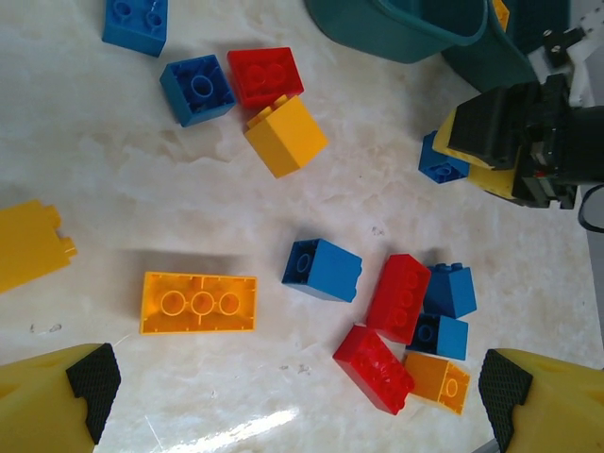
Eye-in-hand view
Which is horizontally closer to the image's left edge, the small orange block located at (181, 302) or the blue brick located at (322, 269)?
The small orange block

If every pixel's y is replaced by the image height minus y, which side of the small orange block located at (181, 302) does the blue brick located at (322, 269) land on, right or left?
Right

